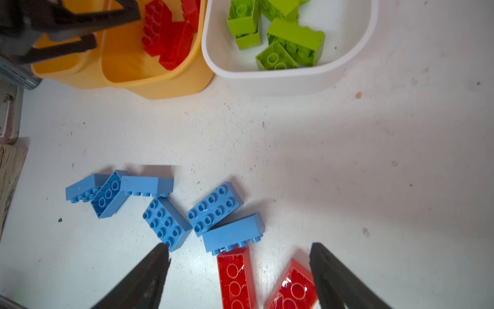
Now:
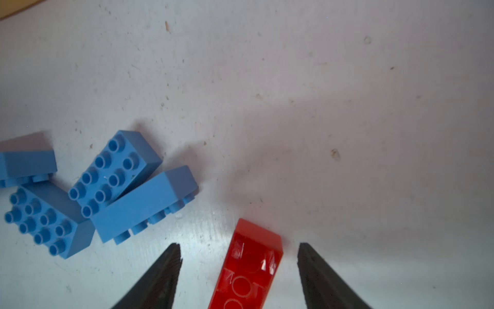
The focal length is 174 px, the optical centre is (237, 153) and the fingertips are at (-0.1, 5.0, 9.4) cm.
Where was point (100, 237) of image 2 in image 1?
[205, 248]
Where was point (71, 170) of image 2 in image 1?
[182, 193]
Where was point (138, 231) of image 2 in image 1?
[228, 249]
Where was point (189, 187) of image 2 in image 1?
[262, 228]
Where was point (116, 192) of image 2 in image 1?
[217, 219]
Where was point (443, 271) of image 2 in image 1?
out of view
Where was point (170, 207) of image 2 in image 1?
[251, 240]
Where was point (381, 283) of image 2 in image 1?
out of view
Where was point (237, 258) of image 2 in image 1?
[286, 285]
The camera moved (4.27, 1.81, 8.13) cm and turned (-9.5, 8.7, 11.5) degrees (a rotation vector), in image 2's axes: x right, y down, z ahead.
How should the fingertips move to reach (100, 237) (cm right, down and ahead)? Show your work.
Same point in image 1: (205, 248)
Lens distortion: small
Corrected for the turn = (205, 248) rotated by (9.5, -8.7, -11.5) degrees = (197, 222)
Disparity in x = 197 - 100 = 97 px
Pixels from centre = 197 - 237 = -40 px
Depth = (focal length * move right - pixels from centre * move ahead) / disparity = (174 * 4.27 - (-40) * 8.13) / 97 = (742.98 - (-325.2)) / 97 = 1068.18 / 97 = 11.0 cm
Right of the camera ~ -8.7 cm
Down from the camera ~ 5.0 cm
From the fingertips = (right, down, depth) - fingertips = (-8.7, 5.0, 11.0) - (-0.1, 5.0, 9.4) = (-8.6, 0.0, 1.6) cm
If I closed now, would that point be between the fingertips? no
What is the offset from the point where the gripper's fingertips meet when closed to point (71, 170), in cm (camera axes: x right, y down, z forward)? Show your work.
Same point in image 1: (182, 193)
Lens distortion: small
Corrected for the turn = (182, 193) rotated by (9.5, -8.7, -11.5) degrees = (160, 178)
Disparity in x = 160 - 71 = 89 px
Pixels from centre = 160 - 237 = -77 px
Depth = (focal length * move right - pixels from centre * move ahead) / disparity = (174 * 4.27 - (-77) * 8.13) / 89 = (742.98 - (-626.01)) / 89 = 1368.99 / 89 = 15.4 cm
Right of the camera = (x - centre x) * depth / focal length = (71 - 237) * 15.4 / 174 = -14.7 cm
Down from the camera = (y - centre y) * depth / focal length = (170 - 153) * 15.4 / 174 = 1.5 cm
From the fingertips = (right, down, depth) - fingertips = (-14.7, 1.5, 15.4) - (-0.1, 5.0, 9.4) = (-14.6, -3.5, 6.0) cm
If I closed now, would that point be between the fingertips? no
